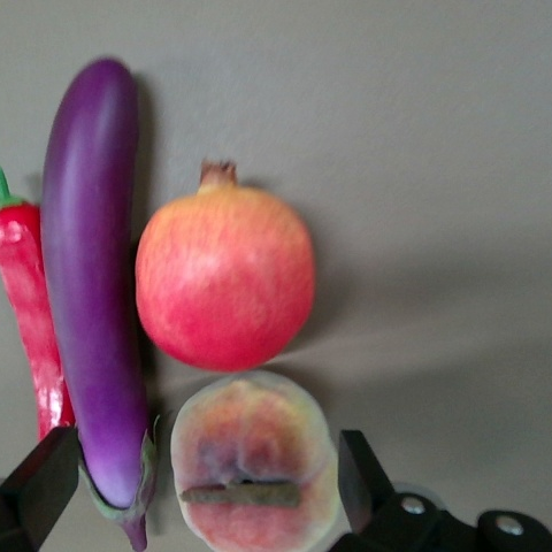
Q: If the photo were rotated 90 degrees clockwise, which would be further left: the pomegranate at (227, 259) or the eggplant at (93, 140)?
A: The pomegranate.
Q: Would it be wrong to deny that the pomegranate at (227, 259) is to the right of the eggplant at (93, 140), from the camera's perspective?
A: Yes.
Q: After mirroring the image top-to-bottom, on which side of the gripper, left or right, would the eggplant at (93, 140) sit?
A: Left.
